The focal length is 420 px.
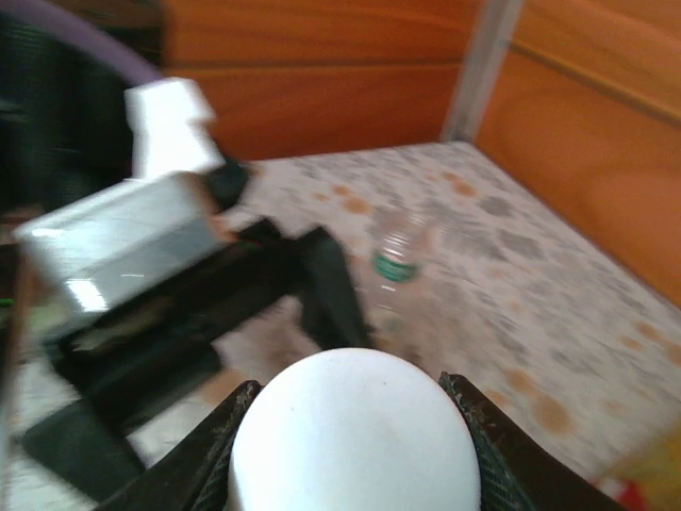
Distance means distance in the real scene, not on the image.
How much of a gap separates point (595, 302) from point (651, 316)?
0.07 m

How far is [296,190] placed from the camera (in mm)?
612

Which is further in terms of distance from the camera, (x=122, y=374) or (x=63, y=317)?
(x=63, y=317)

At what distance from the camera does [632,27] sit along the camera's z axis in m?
0.55

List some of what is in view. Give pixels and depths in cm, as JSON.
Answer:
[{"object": "white cap", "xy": [351, 452], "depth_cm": 6.7}]

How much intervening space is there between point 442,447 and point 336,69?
2.319 ft

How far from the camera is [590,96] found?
2.033 feet

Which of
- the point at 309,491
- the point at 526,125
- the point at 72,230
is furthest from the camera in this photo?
the point at 526,125

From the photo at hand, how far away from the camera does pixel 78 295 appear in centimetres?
9.5

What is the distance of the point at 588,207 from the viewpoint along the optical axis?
2.129 ft

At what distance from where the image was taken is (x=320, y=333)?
0.20m

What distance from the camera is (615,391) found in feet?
1.37

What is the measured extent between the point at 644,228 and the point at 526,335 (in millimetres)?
284

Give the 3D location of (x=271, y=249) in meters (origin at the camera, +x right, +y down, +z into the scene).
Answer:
(-0.029, -0.004, 0.172)

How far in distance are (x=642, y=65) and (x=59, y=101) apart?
26.60 inches

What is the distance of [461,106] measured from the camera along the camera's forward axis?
0.83 meters

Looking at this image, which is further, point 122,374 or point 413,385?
point 122,374

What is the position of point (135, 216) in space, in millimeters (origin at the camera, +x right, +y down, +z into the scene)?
(-50, -10, 99)
